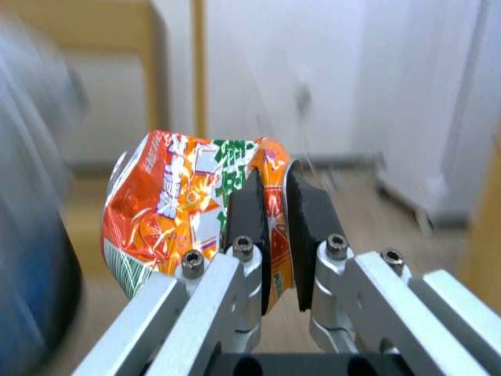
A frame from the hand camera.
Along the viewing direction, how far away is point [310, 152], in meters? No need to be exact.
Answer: 1.37 meters, roughly.
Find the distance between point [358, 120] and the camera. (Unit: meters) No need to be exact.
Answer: Estimated at 1.39 meters.
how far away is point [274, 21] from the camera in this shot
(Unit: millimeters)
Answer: The camera is 1173 millimeters from point [274, 21].
